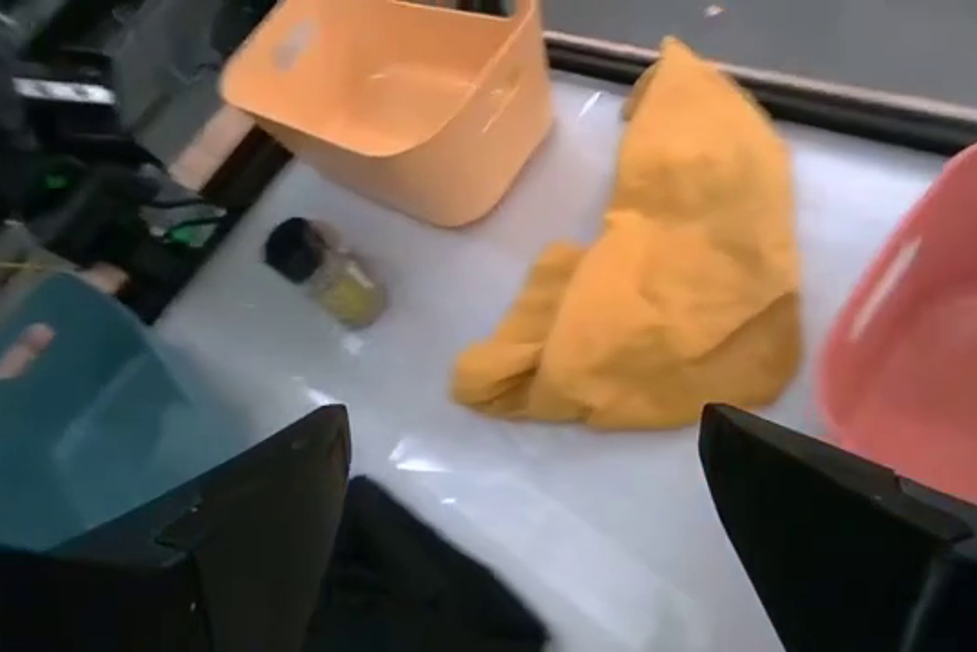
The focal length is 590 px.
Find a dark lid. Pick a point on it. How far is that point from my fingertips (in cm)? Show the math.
Where the fingertips would meet: at (532, 427), depth ≈ 10.9 cm
Dark lid: at (294, 247), depth ≈ 41.8 cm
Forward = object depth - fingertip depth = 41.8 - 10.9 = 30.9 cm
Right of the fingertips ≈ -14.0 cm
Down from the fingertips ≈ -7.5 cm
Straight-line distance = √(forward² + right² + down²) = √(30.9² + (-14.0)² + (-7.5)²) = 34.7 cm
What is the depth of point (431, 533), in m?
0.388
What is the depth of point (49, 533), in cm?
47.0
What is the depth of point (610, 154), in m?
0.483
